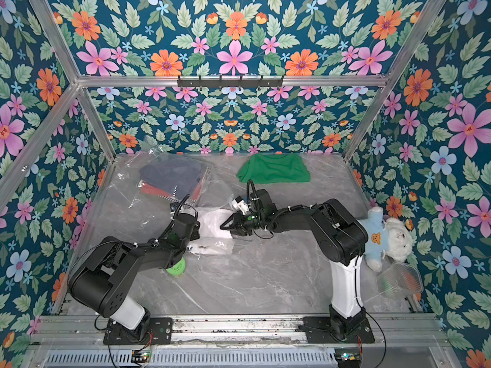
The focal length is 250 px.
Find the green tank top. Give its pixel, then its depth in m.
(259, 170), 1.131 m
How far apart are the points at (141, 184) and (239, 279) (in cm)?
54.9
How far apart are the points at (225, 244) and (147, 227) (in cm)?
33.4
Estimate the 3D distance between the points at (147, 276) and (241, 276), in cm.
33.1
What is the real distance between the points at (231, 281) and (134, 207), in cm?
49.4
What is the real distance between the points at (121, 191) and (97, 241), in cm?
23.8
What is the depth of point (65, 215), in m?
0.924
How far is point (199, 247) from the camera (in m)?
0.903
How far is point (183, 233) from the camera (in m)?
0.733
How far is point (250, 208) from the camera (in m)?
0.929
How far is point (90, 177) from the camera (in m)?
1.098
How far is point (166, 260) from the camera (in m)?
0.652
